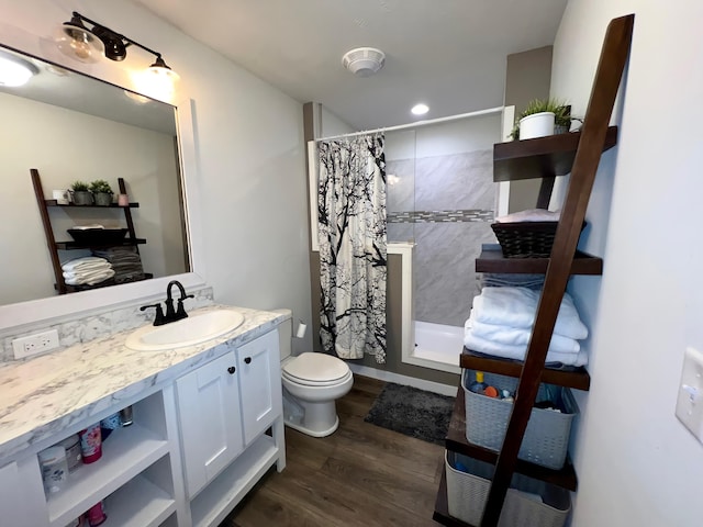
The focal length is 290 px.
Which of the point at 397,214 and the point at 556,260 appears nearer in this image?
the point at 556,260

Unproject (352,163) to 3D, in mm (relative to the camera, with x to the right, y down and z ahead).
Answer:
(4, -798, 2266)

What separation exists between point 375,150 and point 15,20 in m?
1.80

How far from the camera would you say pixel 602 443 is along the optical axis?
735 mm

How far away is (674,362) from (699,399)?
0.25ft

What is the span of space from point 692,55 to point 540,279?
75 centimetres

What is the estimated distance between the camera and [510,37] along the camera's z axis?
1.60m

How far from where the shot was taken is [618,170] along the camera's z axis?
2.35 ft

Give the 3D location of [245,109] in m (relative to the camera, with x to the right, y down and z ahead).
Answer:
(-0.72, -1.04, 1.93)

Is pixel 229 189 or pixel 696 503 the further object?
pixel 229 189

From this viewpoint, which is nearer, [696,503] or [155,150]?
[696,503]

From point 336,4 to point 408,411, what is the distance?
247cm

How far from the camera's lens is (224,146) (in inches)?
70.9

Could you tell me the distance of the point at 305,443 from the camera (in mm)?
1833

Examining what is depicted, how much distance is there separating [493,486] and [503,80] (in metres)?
2.45

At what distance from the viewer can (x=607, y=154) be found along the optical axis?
787mm

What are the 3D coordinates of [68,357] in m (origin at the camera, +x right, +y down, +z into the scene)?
(-1.08, 0.36, 1.09)

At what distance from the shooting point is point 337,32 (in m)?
1.54

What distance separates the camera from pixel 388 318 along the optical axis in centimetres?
242

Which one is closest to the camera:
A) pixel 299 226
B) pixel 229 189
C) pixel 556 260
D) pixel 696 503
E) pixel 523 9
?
pixel 696 503

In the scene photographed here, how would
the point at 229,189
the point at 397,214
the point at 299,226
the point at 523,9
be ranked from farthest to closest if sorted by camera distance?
the point at 397,214, the point at 299,226, the point at 229,189, the point at 523,9

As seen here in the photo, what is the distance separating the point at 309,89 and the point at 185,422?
7.37 ft

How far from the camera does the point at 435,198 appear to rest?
3004 mm
